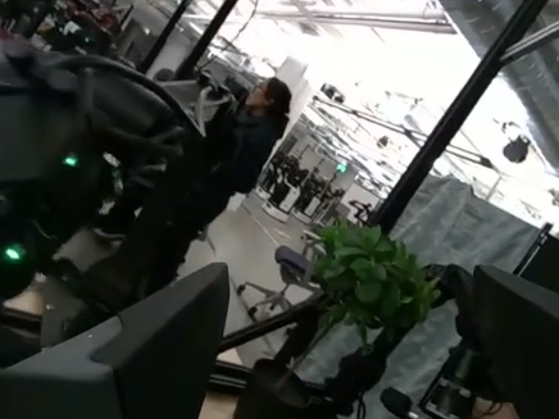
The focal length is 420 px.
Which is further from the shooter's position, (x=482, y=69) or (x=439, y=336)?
(x=439, y=336)

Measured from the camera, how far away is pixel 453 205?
258.9cm

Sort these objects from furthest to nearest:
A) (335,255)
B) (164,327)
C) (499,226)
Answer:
(499,226) → (335,255) → (164,327)

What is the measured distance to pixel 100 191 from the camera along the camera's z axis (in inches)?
11.17

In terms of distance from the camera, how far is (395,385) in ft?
7.936

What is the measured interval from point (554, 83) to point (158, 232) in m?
3.499

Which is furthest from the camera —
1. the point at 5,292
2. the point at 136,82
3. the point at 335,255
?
the point at 335,255

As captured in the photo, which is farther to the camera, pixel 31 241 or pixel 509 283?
pixel 31 241

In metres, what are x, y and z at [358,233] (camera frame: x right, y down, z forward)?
(0.129, 0.039, 0.662)

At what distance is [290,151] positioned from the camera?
508.9 centimetres

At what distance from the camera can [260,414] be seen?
2.329 feet

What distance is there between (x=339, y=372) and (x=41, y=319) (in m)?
0.647

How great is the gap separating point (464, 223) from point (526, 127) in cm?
153.2

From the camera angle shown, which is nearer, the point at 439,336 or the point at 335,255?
the point at 335,255

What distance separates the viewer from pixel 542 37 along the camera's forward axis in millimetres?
701

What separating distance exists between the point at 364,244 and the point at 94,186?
0.448 m

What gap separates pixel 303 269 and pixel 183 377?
3516 millimetres

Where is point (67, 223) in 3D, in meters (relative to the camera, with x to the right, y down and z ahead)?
(-0.132, 0.009, 0.273)

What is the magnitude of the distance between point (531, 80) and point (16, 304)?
343.7 centimetres

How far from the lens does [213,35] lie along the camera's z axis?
1661 millimetres

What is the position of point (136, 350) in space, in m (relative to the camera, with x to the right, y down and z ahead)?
(-0.021, 0.021, 0.064)

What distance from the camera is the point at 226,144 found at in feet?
1.795

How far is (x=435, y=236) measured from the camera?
2.588m
